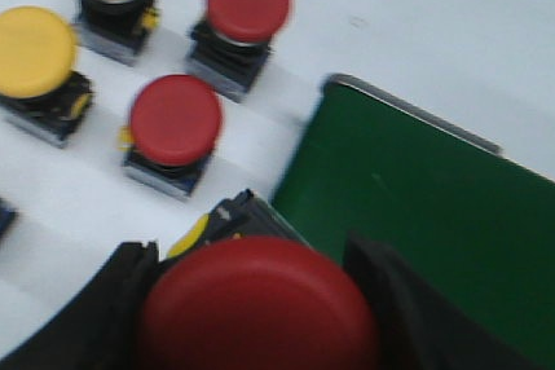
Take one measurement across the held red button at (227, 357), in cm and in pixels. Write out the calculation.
Physical size ~ 3.6 cm
Endpoints: (139, 357), (375, 357)
Apparent size = 375 - 139 = 236 px
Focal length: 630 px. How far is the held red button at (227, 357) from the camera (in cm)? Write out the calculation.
Depth = focal length * physical size / apparent size = 630 * 3.6 / 236 = 9.6 cm
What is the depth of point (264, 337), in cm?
9.5
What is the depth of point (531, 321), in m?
0.252
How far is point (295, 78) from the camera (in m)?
0.343
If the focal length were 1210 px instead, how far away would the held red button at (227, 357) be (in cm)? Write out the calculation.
Depth = focal length * physical size / apparent size = 1210 * 3.6 / 236 = 18.5 cm
